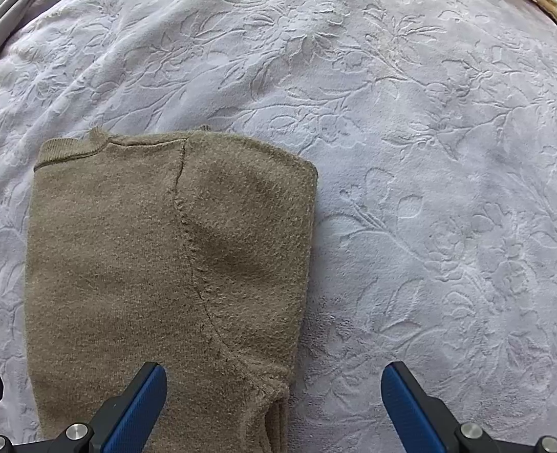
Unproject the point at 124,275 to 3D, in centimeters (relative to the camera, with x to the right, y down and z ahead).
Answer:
(-10.1, 2.9, 18.9)

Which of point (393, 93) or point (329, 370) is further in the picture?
point (393, 93)

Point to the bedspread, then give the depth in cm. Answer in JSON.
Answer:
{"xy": [459, 216], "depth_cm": 23.8}

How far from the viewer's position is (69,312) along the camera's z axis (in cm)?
18.1

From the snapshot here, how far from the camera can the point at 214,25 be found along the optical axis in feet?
0.945

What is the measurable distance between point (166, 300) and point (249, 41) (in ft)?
0.843

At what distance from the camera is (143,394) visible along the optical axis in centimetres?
8.2

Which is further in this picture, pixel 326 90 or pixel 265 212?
pixel 326 90

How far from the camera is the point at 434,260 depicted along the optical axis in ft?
0.739

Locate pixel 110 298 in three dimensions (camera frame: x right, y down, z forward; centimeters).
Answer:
(-11.2, 4.4, 18.5)

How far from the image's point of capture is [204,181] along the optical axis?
204mm

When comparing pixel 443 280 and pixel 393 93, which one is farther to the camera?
pixel 393 93

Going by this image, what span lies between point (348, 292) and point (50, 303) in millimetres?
220

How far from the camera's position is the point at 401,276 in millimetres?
219

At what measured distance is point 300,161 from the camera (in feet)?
0.717

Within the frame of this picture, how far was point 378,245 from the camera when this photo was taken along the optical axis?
227mm

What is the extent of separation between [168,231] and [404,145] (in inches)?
7.96

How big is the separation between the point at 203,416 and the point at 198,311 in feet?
0.216
